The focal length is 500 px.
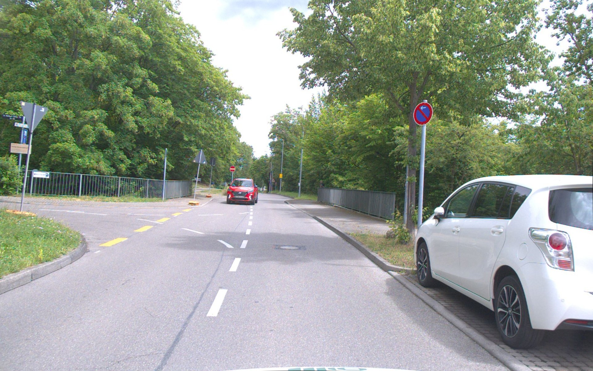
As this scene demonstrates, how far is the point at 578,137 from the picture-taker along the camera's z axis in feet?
39.3

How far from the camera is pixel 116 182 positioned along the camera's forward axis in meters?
28.1

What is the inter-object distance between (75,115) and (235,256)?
1787cm

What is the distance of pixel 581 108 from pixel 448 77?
468 centimetres

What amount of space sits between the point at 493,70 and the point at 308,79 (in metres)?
4.52

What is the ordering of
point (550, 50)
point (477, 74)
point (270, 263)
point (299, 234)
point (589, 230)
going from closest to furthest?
point (589, 230) < point (270, 263) < point (550, 50) < point (477, 74) < point (299, 234)

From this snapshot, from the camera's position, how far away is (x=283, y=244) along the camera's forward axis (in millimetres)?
12486

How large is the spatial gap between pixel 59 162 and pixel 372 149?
605 inches

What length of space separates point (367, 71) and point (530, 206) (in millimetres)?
7002

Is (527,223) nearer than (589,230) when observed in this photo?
No

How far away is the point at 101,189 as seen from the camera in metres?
29.5

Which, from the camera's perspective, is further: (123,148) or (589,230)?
(123,148)

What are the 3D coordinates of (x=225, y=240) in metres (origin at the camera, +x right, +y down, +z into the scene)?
(-1.95, 1.43, 12.87)

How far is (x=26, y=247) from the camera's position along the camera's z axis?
8.22 metres

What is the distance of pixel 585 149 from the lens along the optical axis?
40.0ft

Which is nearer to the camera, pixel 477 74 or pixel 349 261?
pixel 349 261

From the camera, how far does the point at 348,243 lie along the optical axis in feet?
42.3

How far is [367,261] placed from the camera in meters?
10.0

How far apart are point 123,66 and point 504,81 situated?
23.3 meters

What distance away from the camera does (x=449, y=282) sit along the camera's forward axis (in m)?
6.71

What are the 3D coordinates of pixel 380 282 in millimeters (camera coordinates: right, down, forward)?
(1263, 1506, 7904)

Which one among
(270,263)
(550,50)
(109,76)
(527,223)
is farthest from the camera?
(109,76)

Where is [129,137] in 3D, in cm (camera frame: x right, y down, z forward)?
(-982, -246, 2842)
